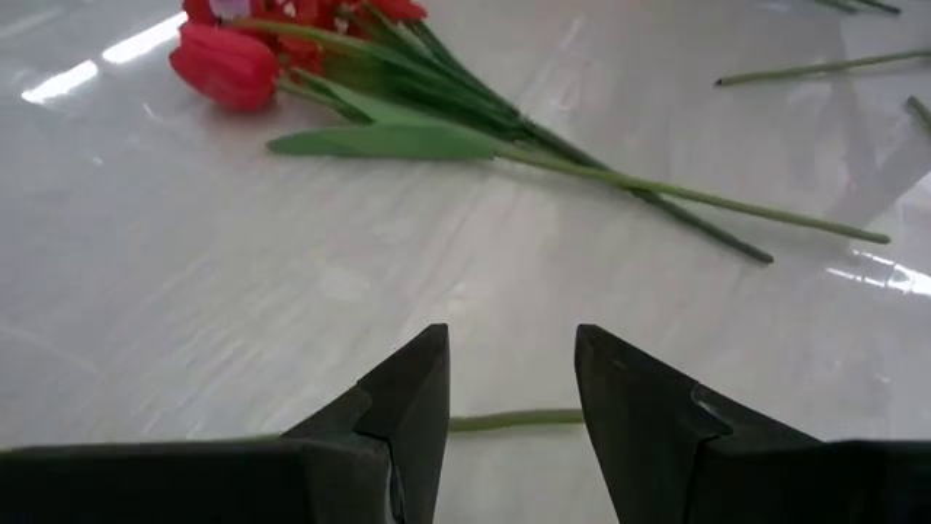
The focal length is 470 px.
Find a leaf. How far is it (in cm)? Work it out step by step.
Position in the image: (383, 140)
Edge pixels: (281, 137), (494, 144)
Size in the image = √((494 - 281)² + (144 - 137)²) = 213 px
Physical size ≈ 9.7 cm
Distance = focal length · physical size / size in the image = 470 · 9.7 / 213 = 21.4 cm
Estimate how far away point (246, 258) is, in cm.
17.8
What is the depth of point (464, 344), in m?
0.17
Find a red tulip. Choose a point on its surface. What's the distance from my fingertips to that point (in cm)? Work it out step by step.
Where the fingertips would meet: at (514, 349), depth ≈ 11.0 cm
Red tulip: at (224, 63), depth ≈ 20.9 cm
Ahead = object depth - fingertip depth = 20.9 - 11.0 = 9.9 cm
Right of the fingertips ≈ -12.0 cm
Down from the fingertips ≈ -11.0 cm
Straight-line distance = √(ahead² + right² + down²) = √(9.9² + (-12.0)² + (-11.0)²) = 19.1 cm
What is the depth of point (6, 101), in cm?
21.8
